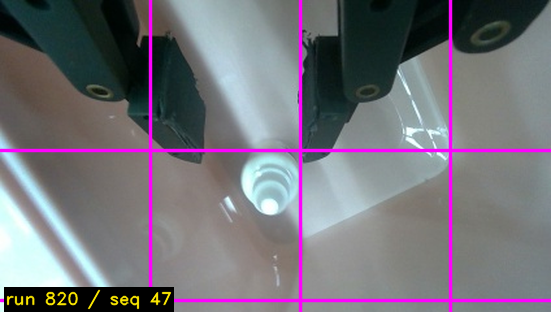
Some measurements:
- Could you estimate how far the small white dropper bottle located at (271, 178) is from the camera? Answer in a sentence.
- The small white dropper bottle located at (271, 178) appears at a camera distance of 4.9 inches.
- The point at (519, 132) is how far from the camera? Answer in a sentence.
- The depth of the point at (519, 132) is 5.2 inches.
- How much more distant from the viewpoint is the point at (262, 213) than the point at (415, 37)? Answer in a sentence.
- Seen from the camera, the point at (262, 213) lies further off than the point at (415, 37) by about 5.3 inches.
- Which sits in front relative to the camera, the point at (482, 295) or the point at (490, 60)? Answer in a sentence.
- Depth-wise, of the point at (482, 295) and the point at (490, 60), the nearer is the point at (482, 295).
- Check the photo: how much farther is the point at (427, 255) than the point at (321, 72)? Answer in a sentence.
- The point at (427, 255) sits deeper in the scene than the point at (321, 72), by 2.3 inches.
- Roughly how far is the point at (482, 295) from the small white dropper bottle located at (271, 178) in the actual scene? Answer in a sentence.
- A straight line from the point at (482, 295) to the small white dropper bottle located at (271, 178) would be 3.5 inches long.
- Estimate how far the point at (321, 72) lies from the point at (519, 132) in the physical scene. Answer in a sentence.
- The straight-line distance between the point at (519, 132) and the point at (321, 72) is 4.7 inches.
